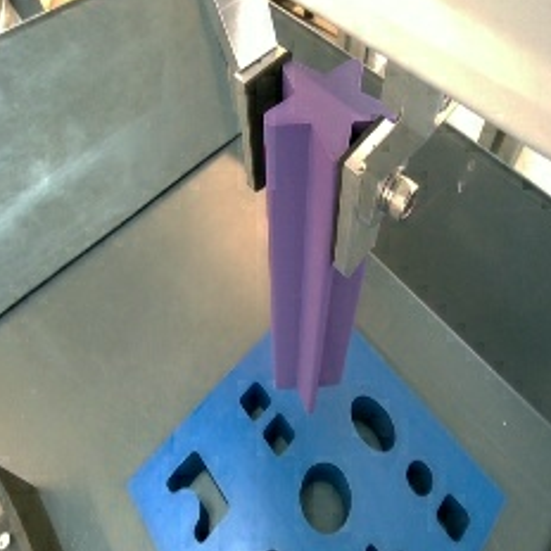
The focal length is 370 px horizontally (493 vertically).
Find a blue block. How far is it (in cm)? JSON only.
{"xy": [409, 499], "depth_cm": 30.2}
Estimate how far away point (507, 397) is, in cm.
39.3
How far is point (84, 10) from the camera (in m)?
0.41
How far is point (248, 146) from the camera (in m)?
0.14
